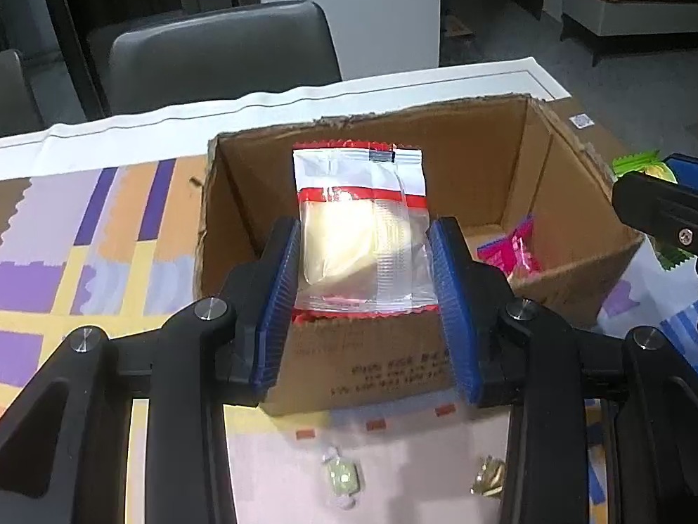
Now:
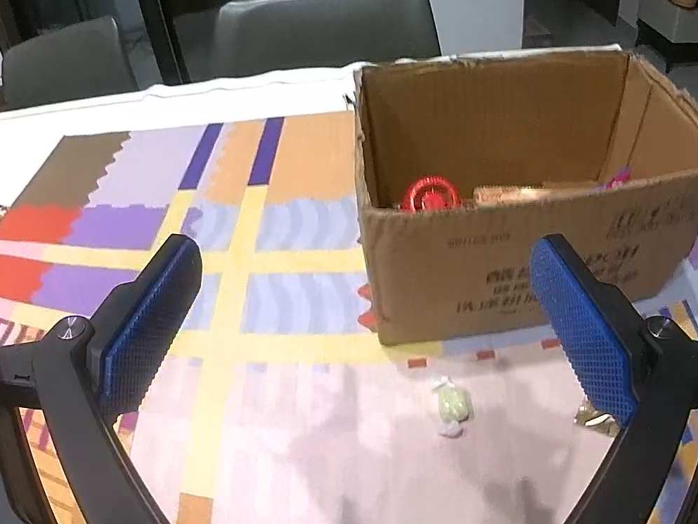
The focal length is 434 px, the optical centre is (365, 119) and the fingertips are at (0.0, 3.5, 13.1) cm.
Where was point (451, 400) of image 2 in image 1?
[340, 474]
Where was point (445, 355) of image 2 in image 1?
[333, 426]
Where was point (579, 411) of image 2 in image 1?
[476, 481]
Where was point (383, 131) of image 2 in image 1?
[249, 191]
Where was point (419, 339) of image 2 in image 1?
[306, 409]
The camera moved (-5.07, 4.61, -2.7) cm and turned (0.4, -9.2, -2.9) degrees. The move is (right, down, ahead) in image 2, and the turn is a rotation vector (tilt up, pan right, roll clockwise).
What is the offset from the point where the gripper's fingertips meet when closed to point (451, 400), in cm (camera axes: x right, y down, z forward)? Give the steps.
Same point in image 1: (340, 474)
Lens distortion: too large to triangulate
Estimated depth ≈ 23.4 cm
Right of the camera ≈ 5.6 cm
Down from the camera ≈ 18.2 cm
From the fingertips = (right, down, depth) - fingertips = (5.6, 18.2, 23.4) - (0.0, 3.5, 13.1) = (5.6, 14.7, 10.3) cm
Between the fingers? no
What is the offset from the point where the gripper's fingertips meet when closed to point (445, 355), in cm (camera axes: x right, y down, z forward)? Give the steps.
Same point in image 1: (333, 426)
Lens distortion: too large to triangulate
Estimated depth ≈ 27.3 cm
Right of the camera ≈ 5.7 cm
Down from the camera ≈ 16.9 cm
From the fingertips = (right, down, depth) - fingertips = (5.7, 16.9, 27.3) - (0.0, 3.5, 13.1) = (5.7, 13.4, 14.2) cm
Between the fingers? no
